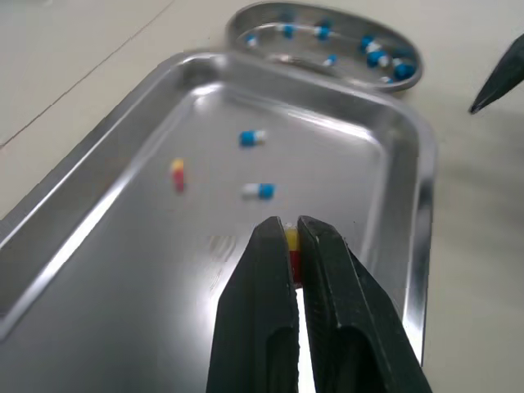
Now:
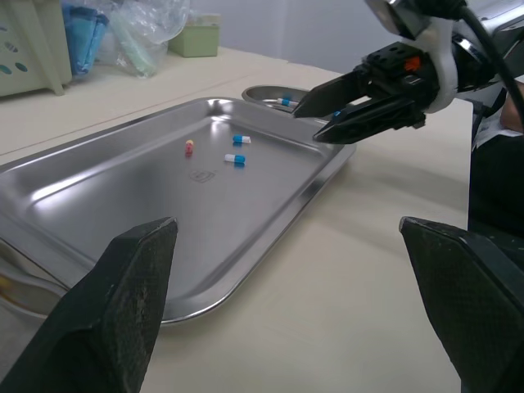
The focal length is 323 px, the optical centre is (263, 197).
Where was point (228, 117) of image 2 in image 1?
[220, 85]
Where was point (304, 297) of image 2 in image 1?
out of view
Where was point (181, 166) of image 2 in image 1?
[180, 225]
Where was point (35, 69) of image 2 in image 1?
out of view
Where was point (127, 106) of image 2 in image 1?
[47, 81]
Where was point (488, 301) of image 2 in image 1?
on the gripper
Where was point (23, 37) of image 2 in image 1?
out of view
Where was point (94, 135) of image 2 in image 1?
[14, 212]
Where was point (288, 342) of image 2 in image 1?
out of view
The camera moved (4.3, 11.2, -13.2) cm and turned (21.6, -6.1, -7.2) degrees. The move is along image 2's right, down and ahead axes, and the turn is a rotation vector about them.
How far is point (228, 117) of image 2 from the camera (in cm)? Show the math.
In image 1: (220, 85)
Lens distortion: small
Without the rotation = (220, 85) rotated by (-21.6, 6.1, 7.2) degrees = (262, 209)
Parallax in y = 209 − 117 = 92 px
Pixels from centre = 209 − 197 = 12 px
Depth = (focal length × move down − pixels from centre × move ahead) / parallax = (323 × 11.2 − 12 × (-13.2)) / 92 = (3617.6 − (-158.4)) / 92 = 3776 / 92 = 41.0 cm
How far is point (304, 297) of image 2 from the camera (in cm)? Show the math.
In image 1: out of view, so can't triangulate
Estimated depth ≈ 19.6 cm
